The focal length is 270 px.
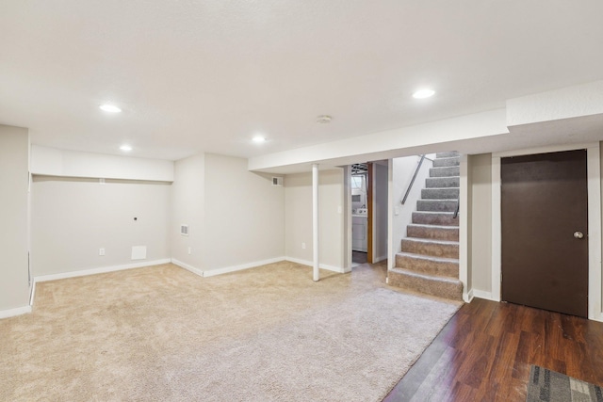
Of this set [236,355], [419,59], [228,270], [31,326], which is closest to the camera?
[419,59]

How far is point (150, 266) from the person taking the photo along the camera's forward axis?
5824 mm

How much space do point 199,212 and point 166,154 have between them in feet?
4.34

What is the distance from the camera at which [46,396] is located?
194 cm

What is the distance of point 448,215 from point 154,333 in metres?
4.78

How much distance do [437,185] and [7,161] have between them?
22.5 ft

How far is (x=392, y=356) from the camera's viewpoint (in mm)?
2439

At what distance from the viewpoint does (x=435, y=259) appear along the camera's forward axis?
4309 millimetres

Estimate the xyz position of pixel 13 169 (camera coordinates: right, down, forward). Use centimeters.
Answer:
(-349, -38, 331)

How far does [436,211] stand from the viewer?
5316 mm

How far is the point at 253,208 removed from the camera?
19.1ft

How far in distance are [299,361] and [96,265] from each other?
195 inches

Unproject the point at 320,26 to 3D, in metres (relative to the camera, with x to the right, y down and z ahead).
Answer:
(0.10, -0.94, 1.47)

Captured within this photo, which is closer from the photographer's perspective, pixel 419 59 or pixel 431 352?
pixel 419 59

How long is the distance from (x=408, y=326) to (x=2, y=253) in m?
4.83

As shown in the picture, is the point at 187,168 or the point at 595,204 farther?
the point at 187,168

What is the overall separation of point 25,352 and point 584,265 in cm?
595

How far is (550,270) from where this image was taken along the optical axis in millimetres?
3424

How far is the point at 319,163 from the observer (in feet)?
15.4

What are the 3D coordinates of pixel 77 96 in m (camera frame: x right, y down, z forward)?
(-1.97, -0.92, 2.40)

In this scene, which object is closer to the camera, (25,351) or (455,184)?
(25,351)

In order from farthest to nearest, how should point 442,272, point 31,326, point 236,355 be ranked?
point 442,272 → point 31,326 → point 236,355

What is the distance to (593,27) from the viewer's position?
146 cm
